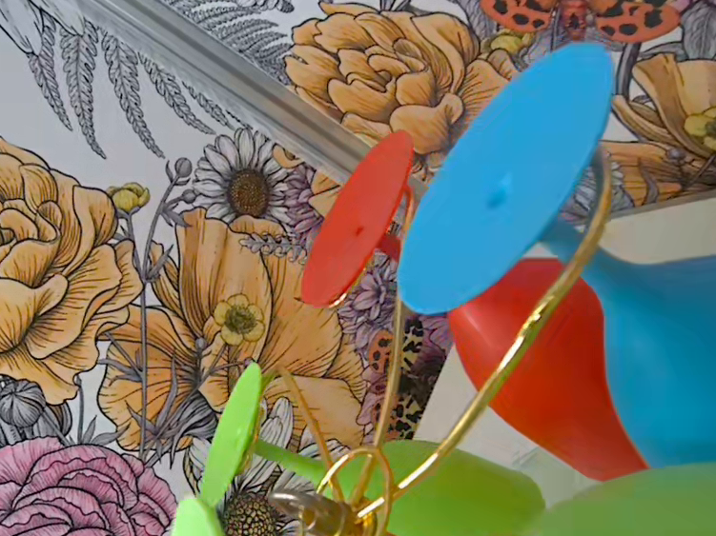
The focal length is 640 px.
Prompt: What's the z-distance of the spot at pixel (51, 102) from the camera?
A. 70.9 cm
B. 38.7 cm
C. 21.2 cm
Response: A.

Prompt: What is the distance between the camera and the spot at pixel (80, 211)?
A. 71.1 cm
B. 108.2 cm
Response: A.

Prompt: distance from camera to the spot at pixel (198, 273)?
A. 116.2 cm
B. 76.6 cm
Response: B.

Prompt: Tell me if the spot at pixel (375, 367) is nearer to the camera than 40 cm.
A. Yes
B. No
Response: B.

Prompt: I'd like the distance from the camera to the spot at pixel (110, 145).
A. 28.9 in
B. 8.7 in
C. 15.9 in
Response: A.

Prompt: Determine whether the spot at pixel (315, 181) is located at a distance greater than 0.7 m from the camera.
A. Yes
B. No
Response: A.

